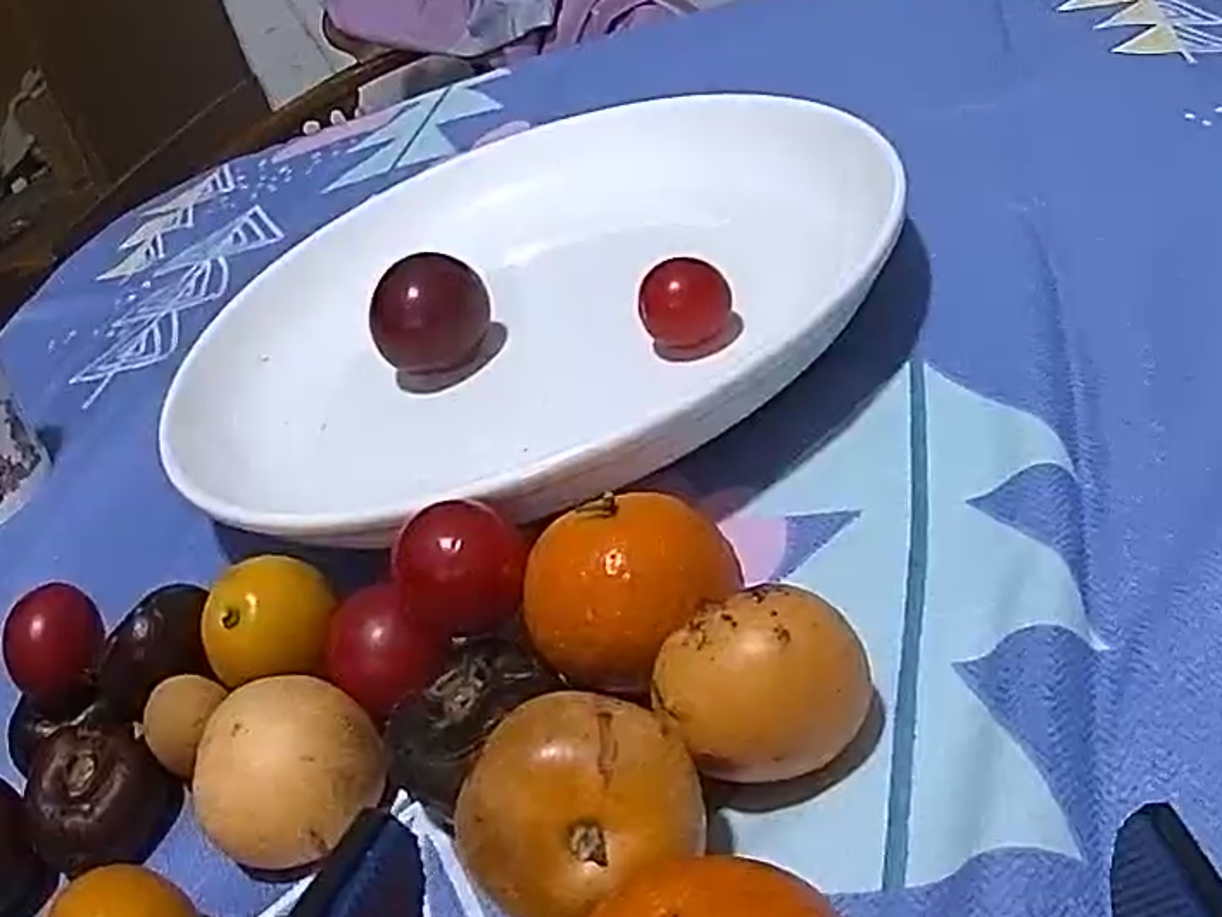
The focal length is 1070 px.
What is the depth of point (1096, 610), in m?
0.215
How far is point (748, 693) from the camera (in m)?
0.184
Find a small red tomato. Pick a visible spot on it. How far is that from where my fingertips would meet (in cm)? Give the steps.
Where the fingertips would meet: at (780, 834), depth ≈ 12.9 cm
Small red tomato: at (453, 558), depth ≈ 21.8 cm
Ahead = object depth - fingertip depth = 21.8 - 12.9 = 8.9 cm
Right of the fingertips ≈ -6.8 cm
Down from the fingertips ≈ -3.3 cm
Straight-line distance = √(ahead² + right² + down²) = √(8.9² + (-6.8)² + (-3.3)²) = 11.7 cm
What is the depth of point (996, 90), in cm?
43.0
